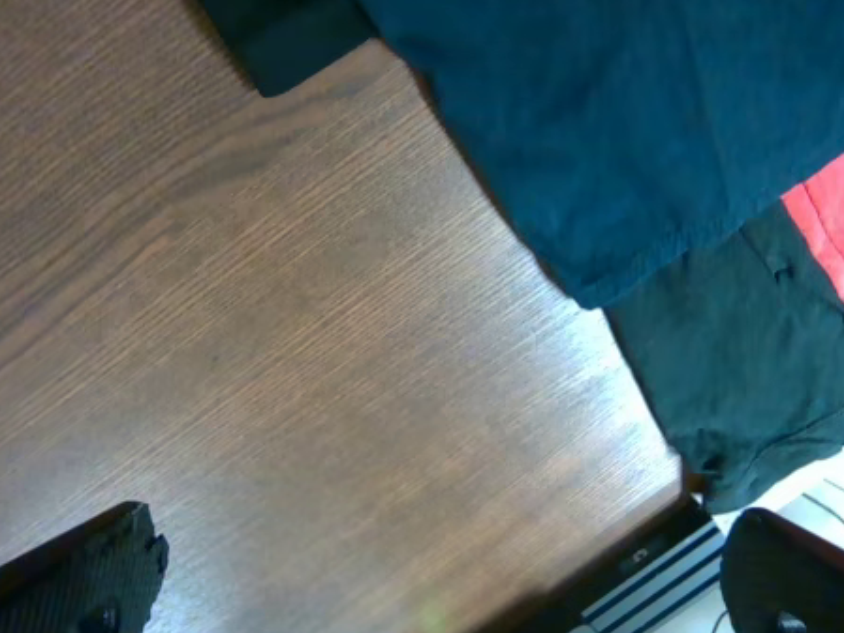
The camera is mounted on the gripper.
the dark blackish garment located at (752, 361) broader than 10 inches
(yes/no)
No.
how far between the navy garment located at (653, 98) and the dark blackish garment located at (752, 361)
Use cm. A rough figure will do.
17 centimetres.
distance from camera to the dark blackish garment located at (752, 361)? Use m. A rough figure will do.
0.34 metres.
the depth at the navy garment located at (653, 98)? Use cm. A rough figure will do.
26 centimetres.
